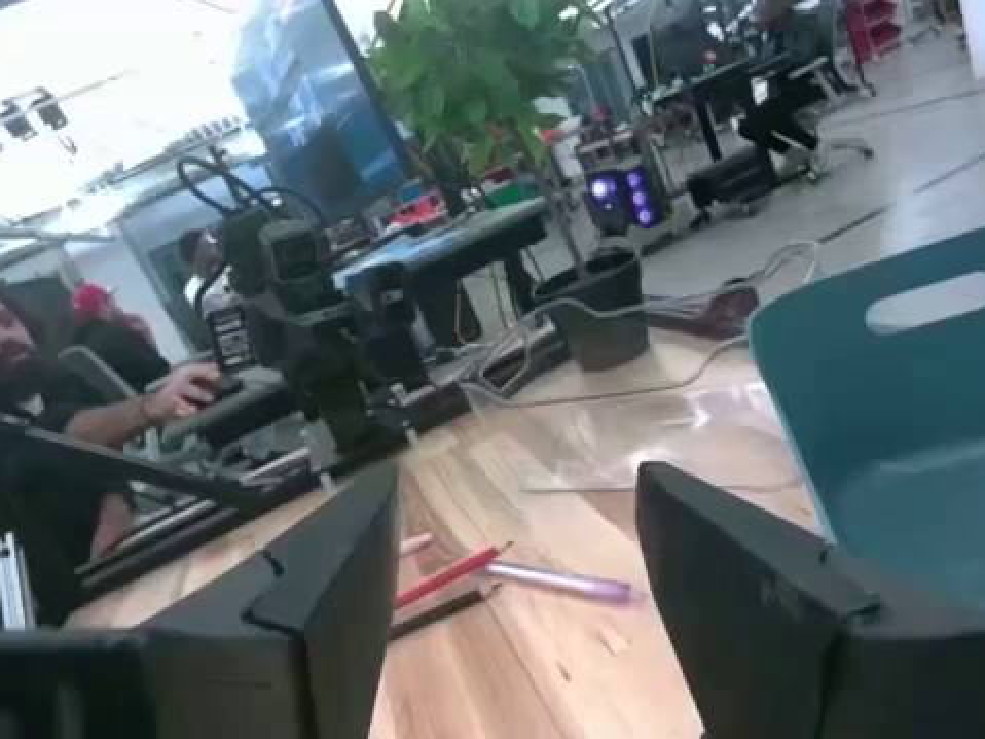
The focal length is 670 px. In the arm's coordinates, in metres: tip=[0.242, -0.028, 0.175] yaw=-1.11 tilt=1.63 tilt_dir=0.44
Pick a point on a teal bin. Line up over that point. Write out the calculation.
Teal bin: at (934, 355)
Going straight down, the gripper lands: below the picture
Error right in the picture ≈ 0.216 m
Error up in the picture ≈ 0.244 m
Picture right, in the arm's axes = (cos(yaw), sin(yaw)) = (cos(-1.11), sin(-1.11)) = (0.445, -0.896)
Picture up, in the arm's axes = (-sin(yaw), cos(yaw)) = (0.896, 0.445)
Move = error right × picture right + error up × picture up = 0.216 × (0.445, -0.896) + 0.244 × (0.896, 0.445) = (0.315, -0.085) m
Target = tip + move = (0.242, -0.028) + (0.315, -0.085) = (0.557, -0.113) m
Length of the move = √(0.315² + (-0.085)²) = 0.326 m
Already lined up (within 0.02 m)? 0.326 ≥ 0.02, so no
